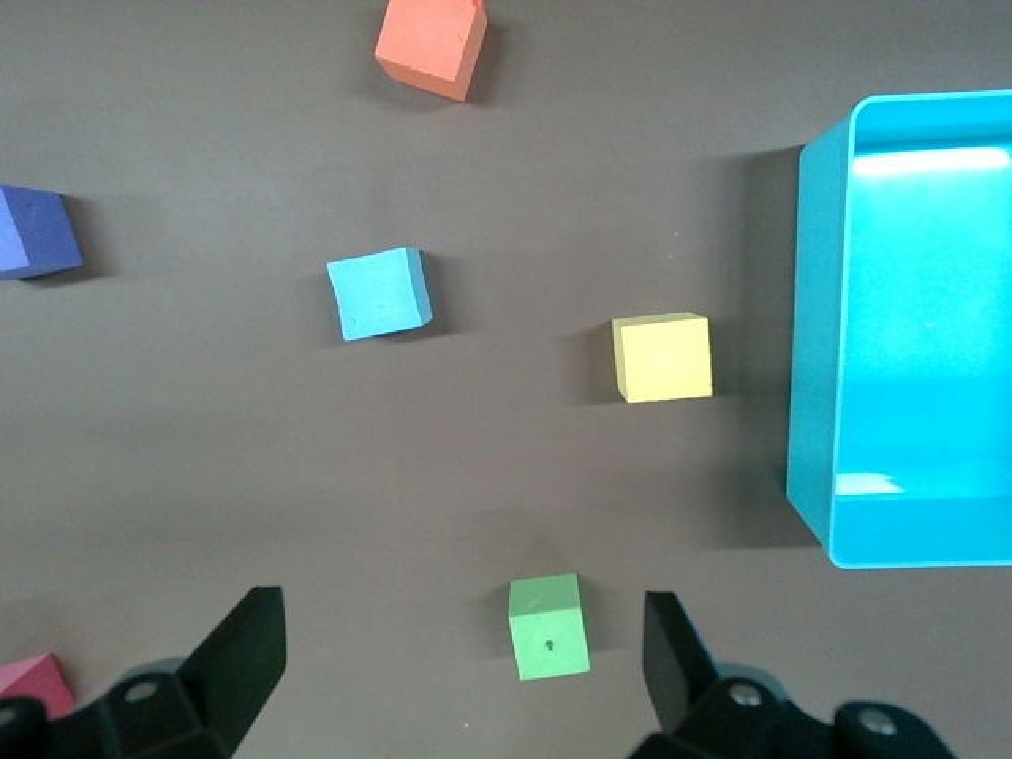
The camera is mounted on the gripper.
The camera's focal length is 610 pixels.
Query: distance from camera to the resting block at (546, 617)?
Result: 20.0 inches
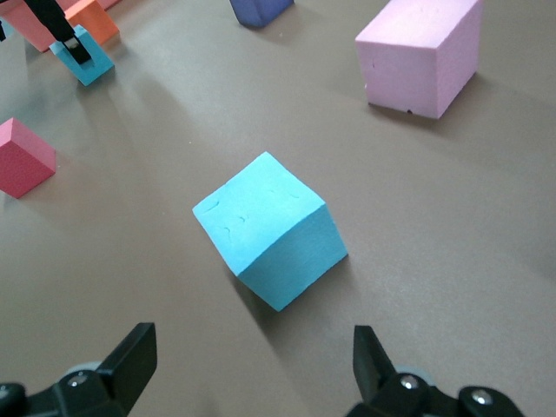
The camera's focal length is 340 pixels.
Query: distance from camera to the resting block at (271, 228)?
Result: 7.1 inches
